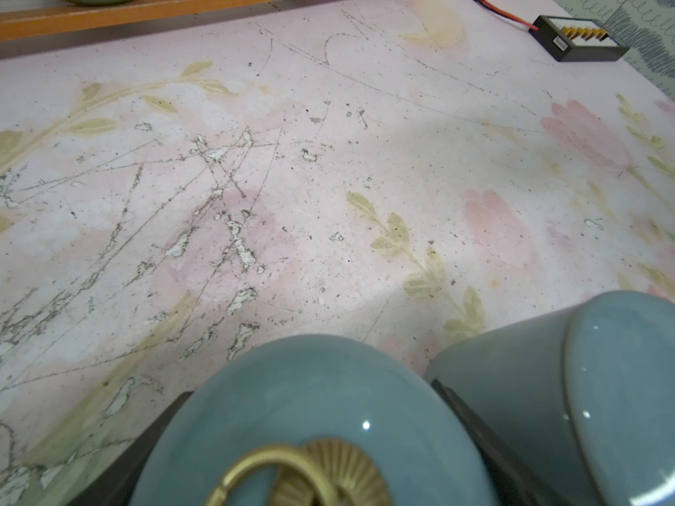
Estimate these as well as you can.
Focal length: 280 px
Operator: Estimate how far the light blue tea canister @ (594, 385) sits to the left or right of the gripper tips.
[A] right: 8 cm
[B] left: 8 cm
Robot: [A]
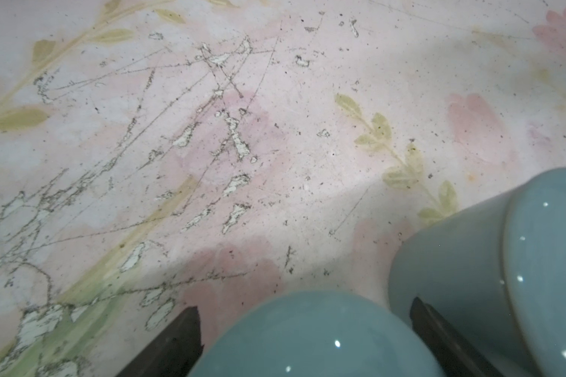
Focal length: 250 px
Operator: Estimate how far the light blue tea canister @ (544, 270) sits to the left or right of the gripper tips.
[A] right: 7 cm
[B] left: 7 cm
Robot: [A]
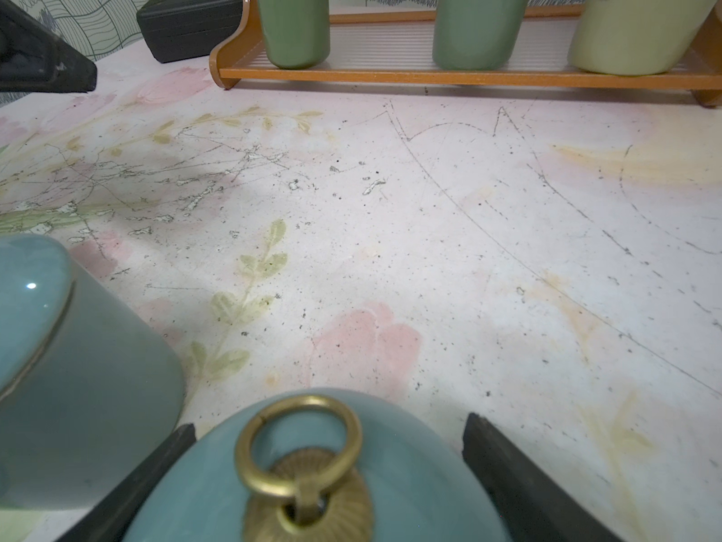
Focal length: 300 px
Operator: Estimate how far the green jar @ (476, 25) sits to the left or right of the gripper tips.
[A] right: 13 cm
[B] left: 13 cm
Robot: [A]
